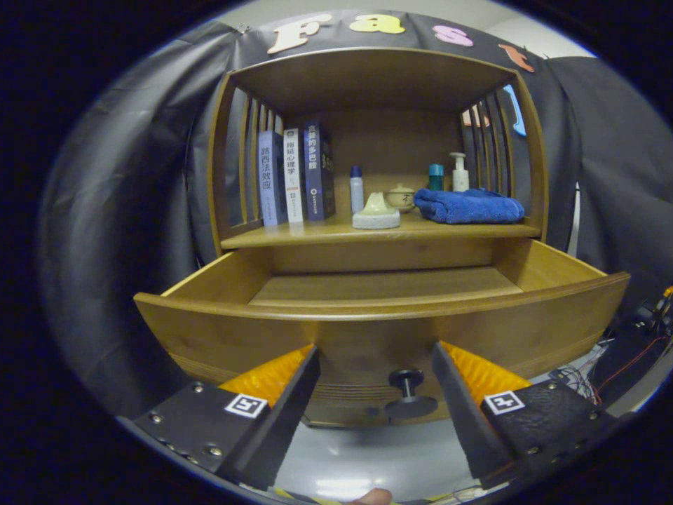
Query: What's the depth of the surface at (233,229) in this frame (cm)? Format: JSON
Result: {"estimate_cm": 39}
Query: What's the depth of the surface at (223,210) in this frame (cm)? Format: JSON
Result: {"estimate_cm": 36}
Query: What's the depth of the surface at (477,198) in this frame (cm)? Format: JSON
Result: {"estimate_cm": 33}
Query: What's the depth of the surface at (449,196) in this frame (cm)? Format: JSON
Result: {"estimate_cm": 34}
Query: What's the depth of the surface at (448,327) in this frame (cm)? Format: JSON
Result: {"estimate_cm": 12}
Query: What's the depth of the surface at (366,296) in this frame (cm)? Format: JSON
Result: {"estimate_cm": 38}
